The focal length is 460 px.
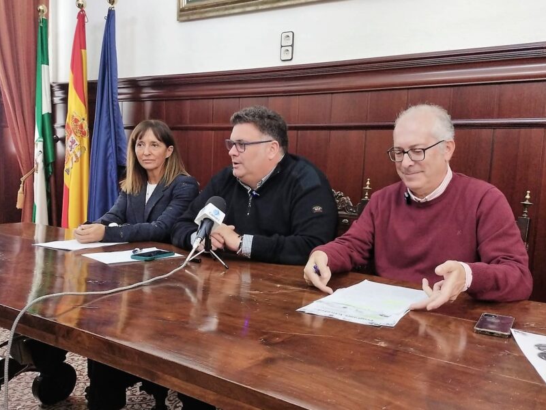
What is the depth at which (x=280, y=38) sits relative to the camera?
8.46 ft

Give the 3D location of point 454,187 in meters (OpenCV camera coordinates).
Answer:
(0.62, -0.06, 1.53)

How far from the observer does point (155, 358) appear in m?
0.79

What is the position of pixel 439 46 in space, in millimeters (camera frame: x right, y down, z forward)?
(771, -730, 2090)

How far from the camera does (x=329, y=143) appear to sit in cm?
242

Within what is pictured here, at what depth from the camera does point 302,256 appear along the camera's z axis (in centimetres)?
165

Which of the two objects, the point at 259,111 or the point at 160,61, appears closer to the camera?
the point at 259,111

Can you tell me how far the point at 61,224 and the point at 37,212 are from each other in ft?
0.73

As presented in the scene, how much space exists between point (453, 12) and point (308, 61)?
0.76m

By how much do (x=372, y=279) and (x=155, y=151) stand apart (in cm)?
147

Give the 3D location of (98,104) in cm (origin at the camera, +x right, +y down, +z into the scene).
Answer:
(-119, -68, 315)

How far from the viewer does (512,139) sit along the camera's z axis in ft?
6.32

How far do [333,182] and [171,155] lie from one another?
876 millimetres

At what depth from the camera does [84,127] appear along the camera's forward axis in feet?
10.8

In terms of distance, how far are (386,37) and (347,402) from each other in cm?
199

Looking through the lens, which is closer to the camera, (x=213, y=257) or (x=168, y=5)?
(x=213, y=257)

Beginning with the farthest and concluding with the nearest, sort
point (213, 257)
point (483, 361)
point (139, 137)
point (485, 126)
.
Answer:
point (139, 137) > point (485, 126) > point (213, 257) > point (483, 361)

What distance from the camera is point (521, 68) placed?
74.1 inches

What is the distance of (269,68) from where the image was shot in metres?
2.58

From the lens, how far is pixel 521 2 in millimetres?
1897

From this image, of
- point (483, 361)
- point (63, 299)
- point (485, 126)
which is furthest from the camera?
point (485, 126)

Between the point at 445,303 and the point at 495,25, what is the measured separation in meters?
1.44
